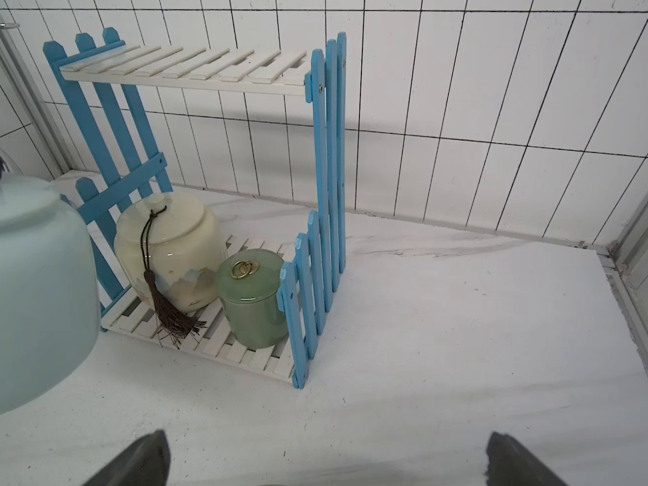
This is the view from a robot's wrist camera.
Q: lateral offset of the green jar at column 248, row 272 from the end effector's fingertips.

From here, 0.088 metres left.

How far forward along the approach axis does the green jar at column 248, row 272 sit relative to the gripper's fingertips?

Around 0.255 metres forward.

